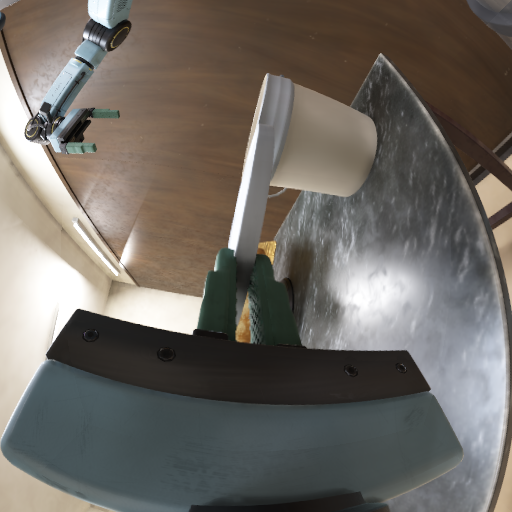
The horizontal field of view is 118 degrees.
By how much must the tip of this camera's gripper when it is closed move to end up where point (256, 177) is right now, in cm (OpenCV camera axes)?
(0.9, -5.1, -1.4)

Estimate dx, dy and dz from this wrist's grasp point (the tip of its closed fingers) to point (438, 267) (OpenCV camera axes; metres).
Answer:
(0.183, 0.005, 0.041)

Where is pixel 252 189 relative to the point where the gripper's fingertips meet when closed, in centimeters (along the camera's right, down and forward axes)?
(0.6, -4.3, -1.6)

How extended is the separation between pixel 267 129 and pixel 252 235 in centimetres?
8.7

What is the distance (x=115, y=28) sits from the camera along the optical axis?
32.1 centimetres

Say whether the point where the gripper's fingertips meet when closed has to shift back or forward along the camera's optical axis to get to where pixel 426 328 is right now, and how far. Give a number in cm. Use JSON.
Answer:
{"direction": "forward", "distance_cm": 4.1}

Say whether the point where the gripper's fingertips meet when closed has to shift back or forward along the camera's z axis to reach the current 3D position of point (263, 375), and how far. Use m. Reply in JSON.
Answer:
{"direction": "back", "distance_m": 0.096}

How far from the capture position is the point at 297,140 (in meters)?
0.306

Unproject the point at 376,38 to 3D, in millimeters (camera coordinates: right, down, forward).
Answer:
(345, -622, 456)

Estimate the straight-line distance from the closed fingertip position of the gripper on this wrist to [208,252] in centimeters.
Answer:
179.2

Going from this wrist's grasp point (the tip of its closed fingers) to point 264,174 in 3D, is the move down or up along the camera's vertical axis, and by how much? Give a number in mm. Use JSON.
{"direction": "up", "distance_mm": 53}

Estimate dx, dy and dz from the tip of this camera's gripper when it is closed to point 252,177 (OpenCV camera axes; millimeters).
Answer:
(6, -51, -14)

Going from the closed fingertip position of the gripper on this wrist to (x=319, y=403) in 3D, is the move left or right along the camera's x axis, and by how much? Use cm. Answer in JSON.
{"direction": "right", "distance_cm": 2.4}

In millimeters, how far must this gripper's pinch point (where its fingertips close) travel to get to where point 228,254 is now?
18

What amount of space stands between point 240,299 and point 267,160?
0.281ft

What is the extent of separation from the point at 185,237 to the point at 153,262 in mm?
736

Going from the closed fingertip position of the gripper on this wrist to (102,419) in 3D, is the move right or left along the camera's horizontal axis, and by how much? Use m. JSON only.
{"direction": "left", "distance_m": 0.021}

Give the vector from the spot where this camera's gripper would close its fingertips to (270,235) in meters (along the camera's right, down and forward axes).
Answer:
(0.101, -0.137, 1.428)

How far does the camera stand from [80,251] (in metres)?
2.130

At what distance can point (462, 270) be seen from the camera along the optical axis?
163mm
